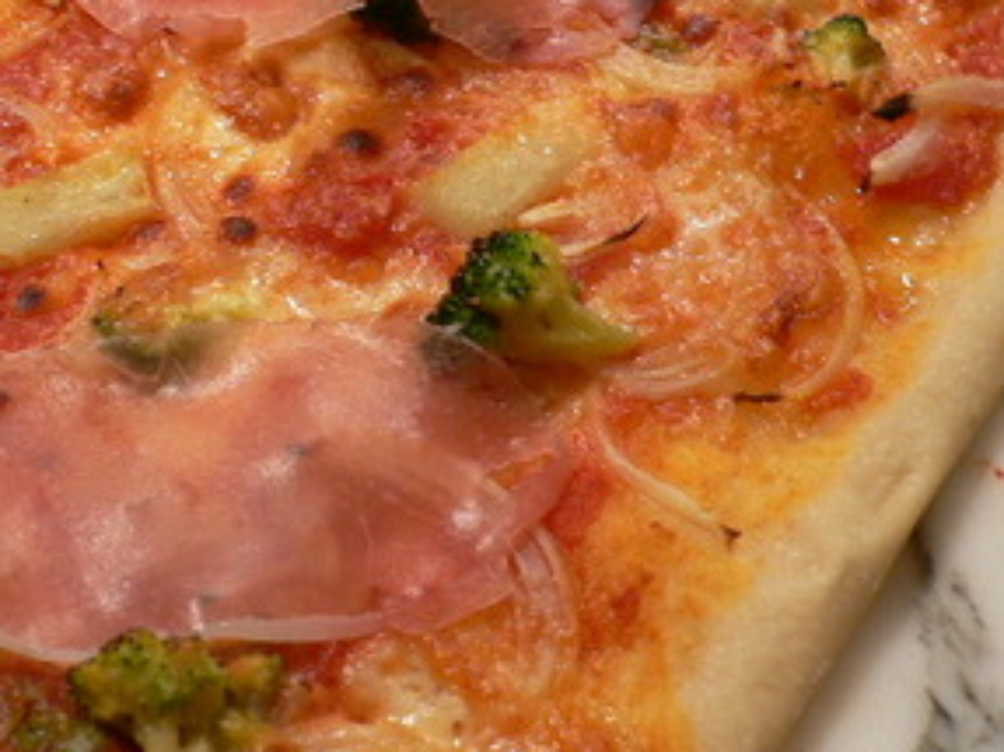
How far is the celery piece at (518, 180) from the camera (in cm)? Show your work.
Endpoints: (434, 225), (585, 116)
Actual size: about 4.2 cm
Size in pixels = sqrt((585 - 434)^2 + (225 - 116)^2) = 186 px
Focal length: about 1770 px
Depth = focal length * actual size / size in pixels = 1770 * 4.2 / 186 = 40.0 cm
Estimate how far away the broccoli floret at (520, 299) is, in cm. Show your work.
Endpoints: (466, 252), (634, 350)
Actual size: about 4.0 cm
Size in pixels = sqrt((634 - 466)^2 + (350 - 252)^2) = 194 px
Depth = focal length * actual size / size in pixels = 1770 * 4.0 / 194 = 36.5 cm
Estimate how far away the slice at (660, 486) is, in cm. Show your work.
Endpoints: (592, 434), (733, 544)
Actual size: about 3.5 cm
Size in pixels = sqrt((733 - 592)^2 + (544 - 434)^2) = 179 px
Depth = focal length * actual size / size in pixels = 1770 * 3.5 / 179 = 34.6 cm
